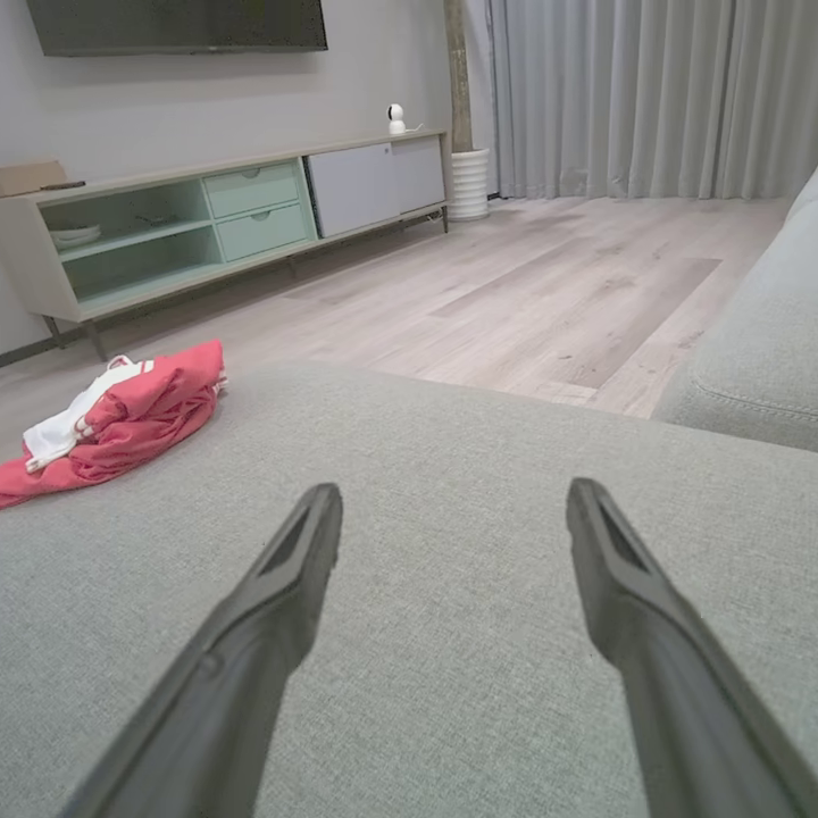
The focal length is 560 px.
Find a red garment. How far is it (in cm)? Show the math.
Position in the image: (151, 410)
Opposite edges: (86, 416), (122, 472)
Size in the image = sqrt((122 - 86)^2 + (472 - 416)^2) = 67 px
Actual size: about 4.7 cm
Depth = focal length * actual size / size in the image = 560 * 4.7 / 67 = 39.3 cm
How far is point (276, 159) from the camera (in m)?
2.071
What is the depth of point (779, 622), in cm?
22.9
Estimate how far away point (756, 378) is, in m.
0.516
